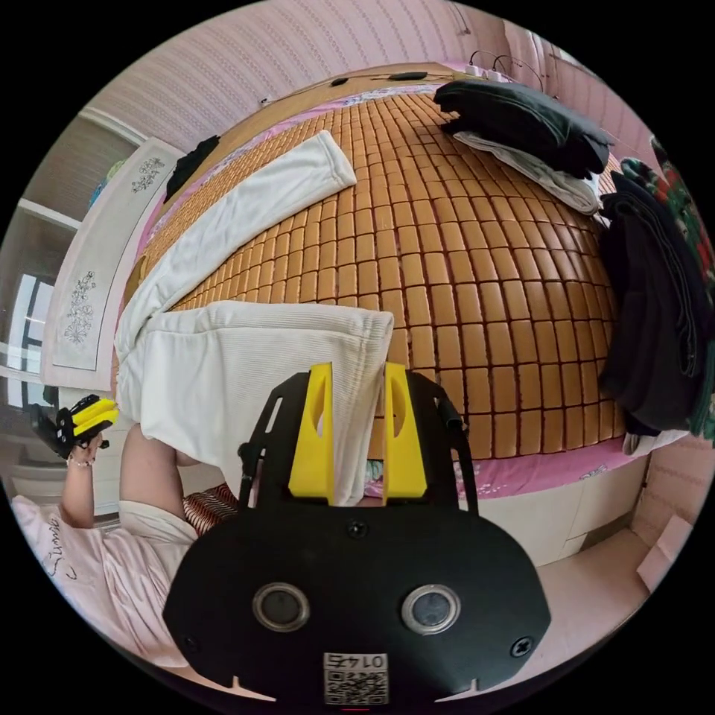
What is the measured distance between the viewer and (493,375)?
15.5 centimetres

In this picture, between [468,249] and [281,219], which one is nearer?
[468,249]

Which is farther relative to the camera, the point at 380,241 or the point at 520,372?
the point at 380,241

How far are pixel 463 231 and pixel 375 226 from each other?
9.9cm

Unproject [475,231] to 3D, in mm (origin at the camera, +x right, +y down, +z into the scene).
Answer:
(122, -140, 171)

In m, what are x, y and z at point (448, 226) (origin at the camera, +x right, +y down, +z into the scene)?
(0.096, -0.147, 0.181)

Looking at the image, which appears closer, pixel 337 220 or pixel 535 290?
pixel 535 290

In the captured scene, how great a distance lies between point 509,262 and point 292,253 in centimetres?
25.0

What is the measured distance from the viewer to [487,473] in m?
0.15

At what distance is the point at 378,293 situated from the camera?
0.648 feet

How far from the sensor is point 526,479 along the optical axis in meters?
0.14

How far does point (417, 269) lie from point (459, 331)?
0.238 ft

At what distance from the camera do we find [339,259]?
0.21m

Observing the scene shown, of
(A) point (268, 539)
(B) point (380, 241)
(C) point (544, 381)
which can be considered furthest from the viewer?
(B) point (380, 241)

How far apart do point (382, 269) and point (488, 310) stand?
0.361ft

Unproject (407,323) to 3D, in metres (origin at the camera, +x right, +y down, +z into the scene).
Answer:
(0.044, -0.038, 0.186)

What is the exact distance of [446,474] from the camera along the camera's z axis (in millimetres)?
62

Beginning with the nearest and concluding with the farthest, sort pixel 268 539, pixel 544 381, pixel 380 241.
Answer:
1. pixel 268 539
2. pixel 544 381
3. pixel 380 241

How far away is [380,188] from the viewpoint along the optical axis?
8.39 inches

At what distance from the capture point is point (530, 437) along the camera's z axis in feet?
0.44

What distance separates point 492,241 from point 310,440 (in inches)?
9.29

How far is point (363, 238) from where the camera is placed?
0.21 meters
